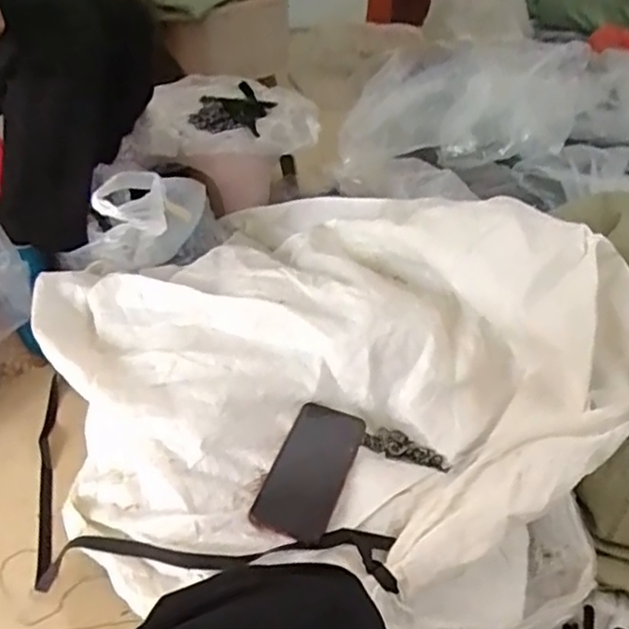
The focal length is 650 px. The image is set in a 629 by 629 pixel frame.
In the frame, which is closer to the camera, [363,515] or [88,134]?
[363,515]

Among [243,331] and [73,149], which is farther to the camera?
[73,149]

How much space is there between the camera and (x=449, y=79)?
1296 mm

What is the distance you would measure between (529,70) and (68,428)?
1.054 m

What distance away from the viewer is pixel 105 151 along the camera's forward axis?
3.612 feet

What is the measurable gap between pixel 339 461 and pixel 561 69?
95.3cm

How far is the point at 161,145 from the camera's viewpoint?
3.751 feet

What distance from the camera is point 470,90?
1282 mm

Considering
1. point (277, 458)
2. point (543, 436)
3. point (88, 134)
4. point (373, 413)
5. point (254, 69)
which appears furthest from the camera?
point (254, 69)

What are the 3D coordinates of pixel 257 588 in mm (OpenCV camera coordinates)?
(-35, 167, 396)

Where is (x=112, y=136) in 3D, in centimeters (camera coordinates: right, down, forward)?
(-33.1, -29.3, 106.7)

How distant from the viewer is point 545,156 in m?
1.213

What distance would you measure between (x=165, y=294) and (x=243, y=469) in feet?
0.885

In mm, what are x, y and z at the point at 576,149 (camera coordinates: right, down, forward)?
(476, -299, 1179)

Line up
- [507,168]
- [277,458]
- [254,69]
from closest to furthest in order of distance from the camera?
[277,458]
[507,168]
[254,69]

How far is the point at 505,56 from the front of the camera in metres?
1.288

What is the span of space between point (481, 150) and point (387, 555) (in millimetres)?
910

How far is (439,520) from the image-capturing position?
621 millimetres

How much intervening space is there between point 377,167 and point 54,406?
0.711m

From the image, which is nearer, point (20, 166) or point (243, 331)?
point (243, 331)

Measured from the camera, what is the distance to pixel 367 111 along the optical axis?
127.9 cm

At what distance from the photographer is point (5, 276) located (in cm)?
95.0

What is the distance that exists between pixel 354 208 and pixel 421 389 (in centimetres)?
41.8
